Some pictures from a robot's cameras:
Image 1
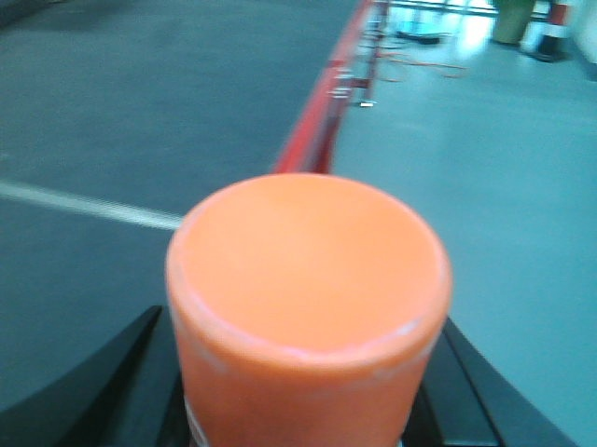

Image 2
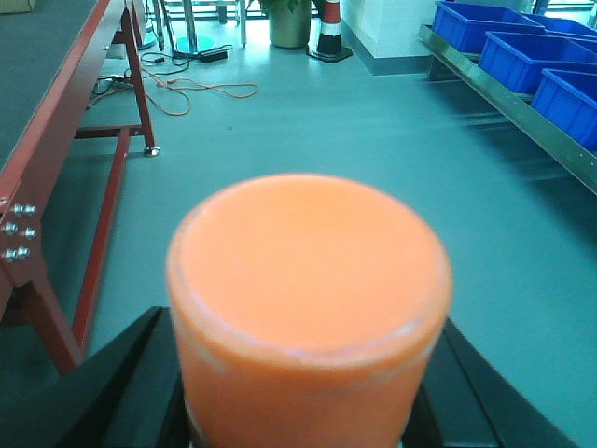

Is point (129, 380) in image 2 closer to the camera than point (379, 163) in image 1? Yes
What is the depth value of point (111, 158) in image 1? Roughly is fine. 694 mm
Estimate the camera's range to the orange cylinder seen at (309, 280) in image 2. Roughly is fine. 77 mm
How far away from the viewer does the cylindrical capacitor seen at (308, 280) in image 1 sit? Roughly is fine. 79 mm
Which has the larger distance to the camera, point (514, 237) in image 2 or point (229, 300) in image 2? Point (514, 237) in image 2
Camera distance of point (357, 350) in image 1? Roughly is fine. 68 mm
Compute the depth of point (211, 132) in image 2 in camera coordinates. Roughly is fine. 2257 mm
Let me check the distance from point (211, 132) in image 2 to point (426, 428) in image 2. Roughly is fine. 2250 mm
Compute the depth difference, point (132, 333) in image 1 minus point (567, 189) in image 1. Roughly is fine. -2145 mm
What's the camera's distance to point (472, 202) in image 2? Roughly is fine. 1886 mm
